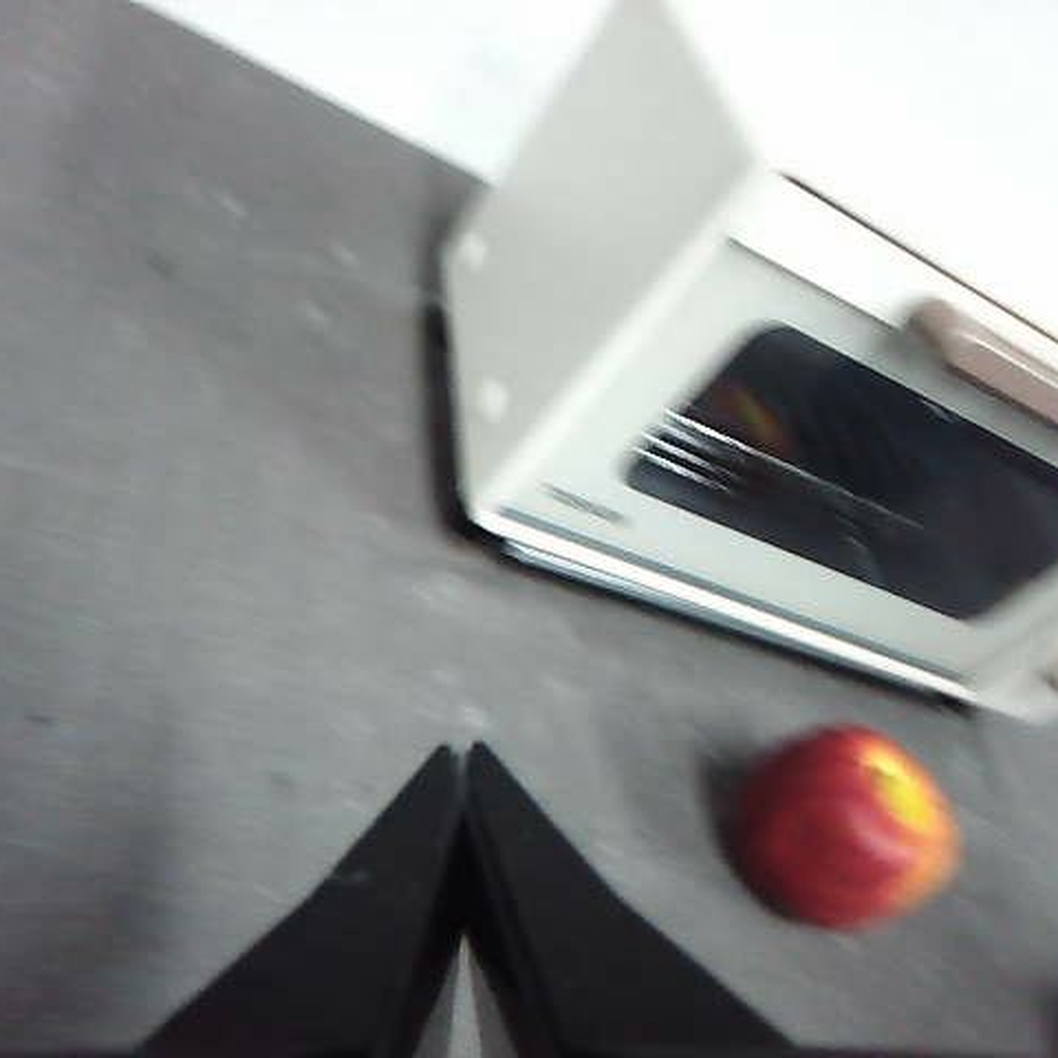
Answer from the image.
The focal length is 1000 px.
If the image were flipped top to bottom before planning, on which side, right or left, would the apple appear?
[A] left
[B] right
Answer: B
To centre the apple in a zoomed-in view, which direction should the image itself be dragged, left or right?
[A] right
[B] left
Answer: B
